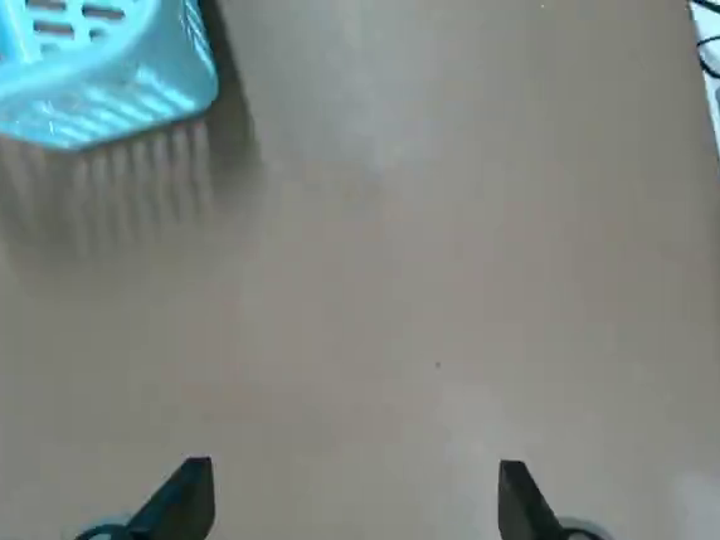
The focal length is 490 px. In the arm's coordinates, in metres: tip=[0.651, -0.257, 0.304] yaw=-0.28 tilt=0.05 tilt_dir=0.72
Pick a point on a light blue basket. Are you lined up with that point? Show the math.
Light blue basket: at (78, 74)
Spot straight below the gripper: (372, 337)
Offset right in the picture ≈ -0.155 m
Offset up in the picture ≈ 0.169 m
Picture right, in the arm's axes = (cos(yaw), sin(yaw)) = (cos(-0.28), sin(-0.28)) = (0.961, -0.276)
Picture up, in the arm's axes = (-sin(yaw), cos(yaw)) = (0.276, 0.961)
Move = offset right × picture right + offset up × picture up = -0.155 × (0.961, -0.276) + 0.169 × (0.276, 0.961) = (-0.102, 0.205) m
New position = tip + move = (0.651, -0.257) + (-0.102, 0.205) = (0.549, -0.052) m
Length of the move = √((-0.102)² + 0.205²) = 0.229 m
Lined up (within 0.02 m)? 0.229 ≥ 0.02, so no
